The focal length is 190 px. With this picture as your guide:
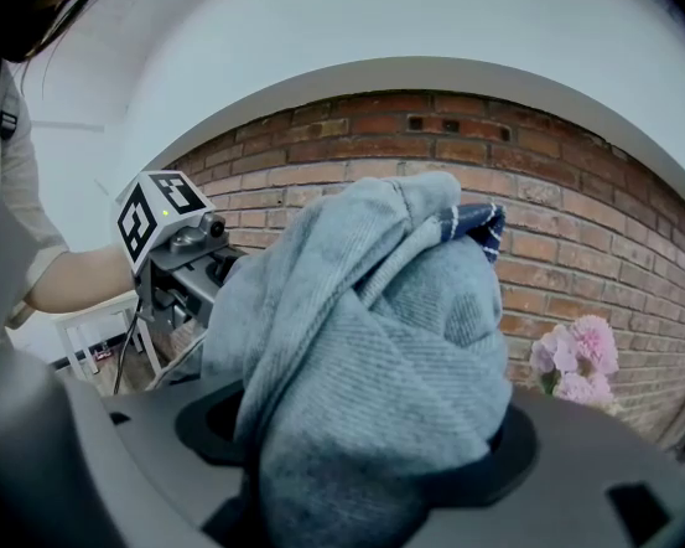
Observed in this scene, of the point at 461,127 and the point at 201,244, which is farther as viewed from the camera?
the point at 461,127

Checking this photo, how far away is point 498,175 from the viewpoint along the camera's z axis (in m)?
0.283

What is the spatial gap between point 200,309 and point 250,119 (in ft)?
1.828

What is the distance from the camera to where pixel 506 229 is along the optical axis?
297 mm

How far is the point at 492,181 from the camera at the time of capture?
291 millimetres

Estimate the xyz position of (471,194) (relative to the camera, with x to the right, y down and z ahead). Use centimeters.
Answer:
(25.7, -16.4, 31.3)

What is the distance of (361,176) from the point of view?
1.287 ft

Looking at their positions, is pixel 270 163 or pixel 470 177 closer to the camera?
pixel 470 177

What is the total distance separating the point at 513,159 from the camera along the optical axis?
0.860ft

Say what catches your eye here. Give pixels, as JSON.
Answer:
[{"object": "cloth", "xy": [362, 386]}]

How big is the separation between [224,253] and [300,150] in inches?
15.02

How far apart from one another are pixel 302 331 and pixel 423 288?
50 millimetres

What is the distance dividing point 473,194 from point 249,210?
0.590 metres

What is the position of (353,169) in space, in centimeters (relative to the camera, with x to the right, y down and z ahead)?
(2.3, -23.8, 39.5)

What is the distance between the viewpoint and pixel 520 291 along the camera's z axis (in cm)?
29.9

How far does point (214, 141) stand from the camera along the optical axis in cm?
54.9

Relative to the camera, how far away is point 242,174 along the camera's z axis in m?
0.519

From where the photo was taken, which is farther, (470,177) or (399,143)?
(399,143)
